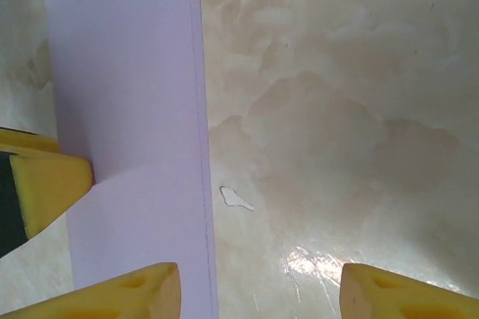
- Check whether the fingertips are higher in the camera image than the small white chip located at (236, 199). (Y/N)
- N.
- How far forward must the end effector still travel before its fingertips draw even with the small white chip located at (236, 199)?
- 5 centimetres.
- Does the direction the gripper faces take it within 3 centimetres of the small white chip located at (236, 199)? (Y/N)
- Y.
